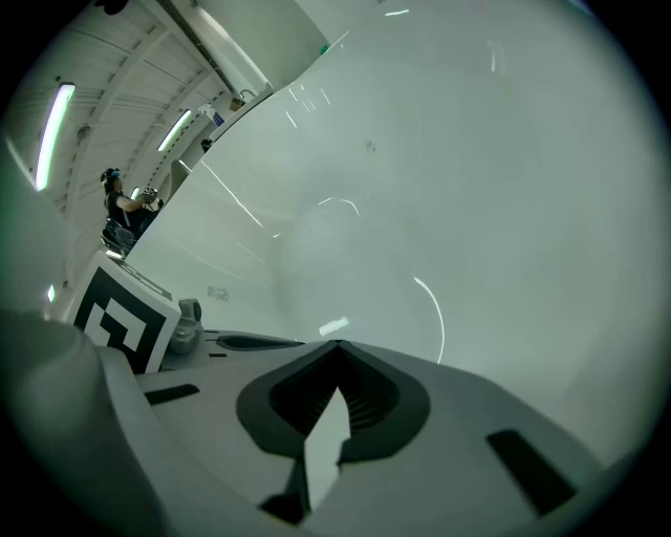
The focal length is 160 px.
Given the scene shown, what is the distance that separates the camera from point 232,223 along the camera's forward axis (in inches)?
22.42

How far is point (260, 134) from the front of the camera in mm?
561

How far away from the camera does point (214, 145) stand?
1.772 ft

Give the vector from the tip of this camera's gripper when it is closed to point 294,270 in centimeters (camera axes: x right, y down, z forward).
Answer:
(-14.3, -4.1, 43.5)

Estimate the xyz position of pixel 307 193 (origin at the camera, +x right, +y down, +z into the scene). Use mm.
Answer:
(-130, -321, 654)

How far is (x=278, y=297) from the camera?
19.32 inches

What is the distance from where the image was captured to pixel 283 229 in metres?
0.683

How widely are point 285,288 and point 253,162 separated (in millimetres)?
617

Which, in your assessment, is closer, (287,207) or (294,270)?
(294,270)

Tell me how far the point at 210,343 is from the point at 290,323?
357 mm

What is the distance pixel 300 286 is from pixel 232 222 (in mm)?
406

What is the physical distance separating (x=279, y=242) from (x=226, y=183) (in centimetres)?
39.4

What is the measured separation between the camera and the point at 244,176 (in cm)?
62.6

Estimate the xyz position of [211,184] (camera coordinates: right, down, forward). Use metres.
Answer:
(-0.567, -0.372, 0.556)

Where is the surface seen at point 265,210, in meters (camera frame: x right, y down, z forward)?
(-0.336, -0.266, 0.687)

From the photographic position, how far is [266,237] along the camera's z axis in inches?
25.35

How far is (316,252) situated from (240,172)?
55.1cm

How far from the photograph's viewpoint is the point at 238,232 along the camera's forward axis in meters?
0.568

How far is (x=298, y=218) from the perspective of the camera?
0.686 m

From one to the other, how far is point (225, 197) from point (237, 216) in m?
0.118

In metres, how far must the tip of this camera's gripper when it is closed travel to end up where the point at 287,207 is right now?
0.717
